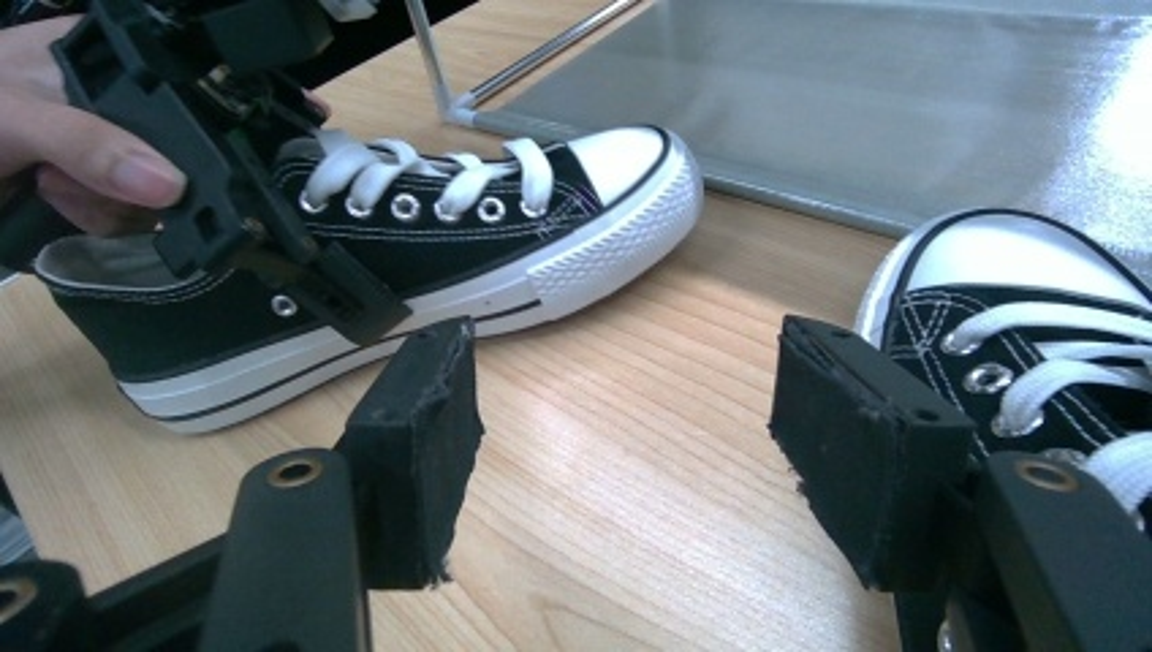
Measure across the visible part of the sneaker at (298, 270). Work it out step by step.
Actual size ≈ 24.6 cm
Opposite edges: (89, 339), (684, 146)
Size in pixels = √((684 − 89)² + (339 − 146)²) = 626 px
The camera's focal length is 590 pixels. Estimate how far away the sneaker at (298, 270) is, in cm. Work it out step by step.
Depth = focal length × actual size / size in pixels = 590 × 24.6 / 626 = 23.2 cm
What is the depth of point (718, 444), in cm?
19.9
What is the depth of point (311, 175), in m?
0.22
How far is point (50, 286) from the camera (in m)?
0.21
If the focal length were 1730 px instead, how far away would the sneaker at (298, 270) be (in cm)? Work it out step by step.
Depth = focal length × actual size / size in pixels = 1730 × 24.6 / 626 = 68.0 cm
